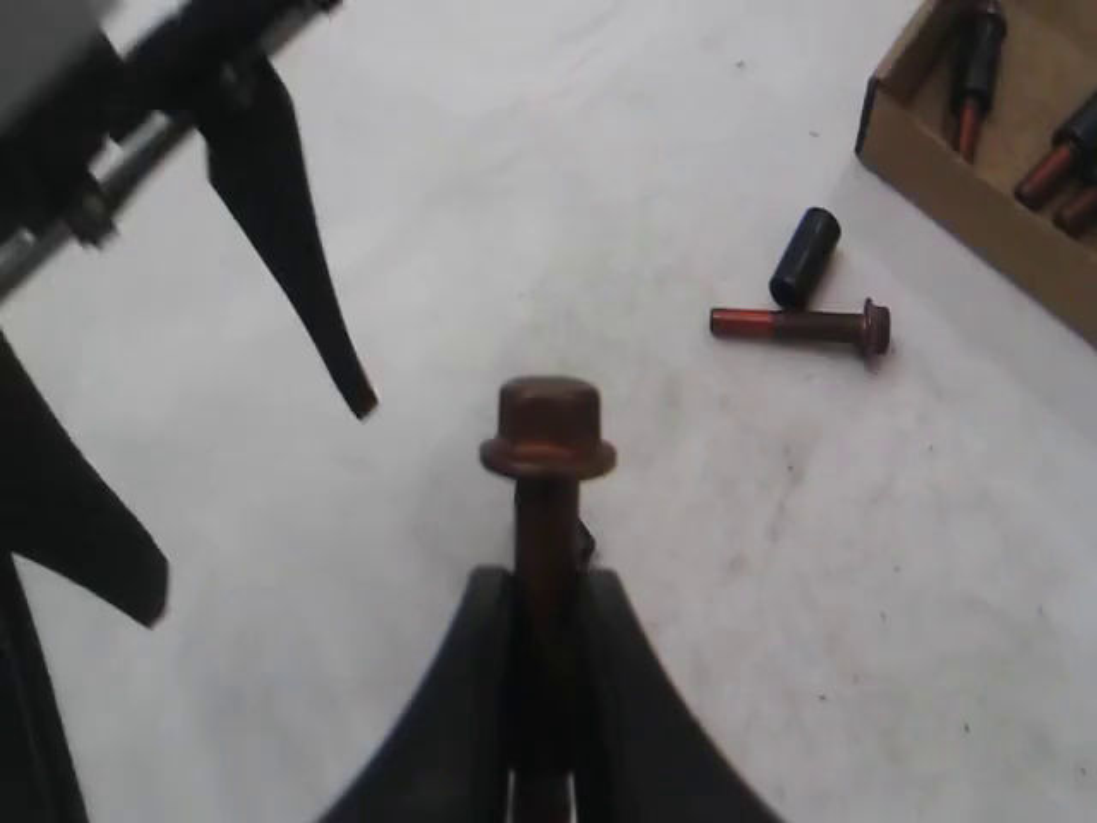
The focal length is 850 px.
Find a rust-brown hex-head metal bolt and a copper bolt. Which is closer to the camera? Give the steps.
Rust-brown hex-head metal bolt: at (551, 446), depth: about 10.9 cm
Copper bolt: at (866, 333), depth: about 30.4 cm
Comparison: 10.9 < 30.4
Closer to the camera: rust-brown hex-head metal bolt
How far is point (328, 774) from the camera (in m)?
0.295
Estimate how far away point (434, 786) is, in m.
0.076
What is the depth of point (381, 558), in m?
0.318
